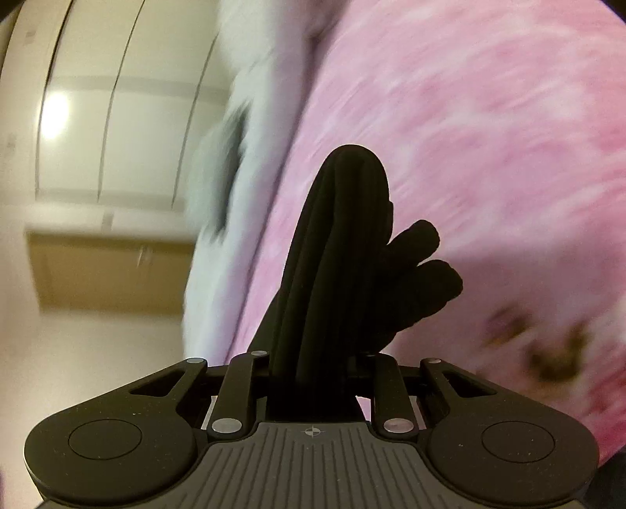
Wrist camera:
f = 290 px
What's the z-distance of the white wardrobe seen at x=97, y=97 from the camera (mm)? 1320 mm
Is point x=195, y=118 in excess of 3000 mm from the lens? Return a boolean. false
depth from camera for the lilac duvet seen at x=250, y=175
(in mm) 739 mm
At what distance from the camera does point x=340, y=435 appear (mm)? 54 mm
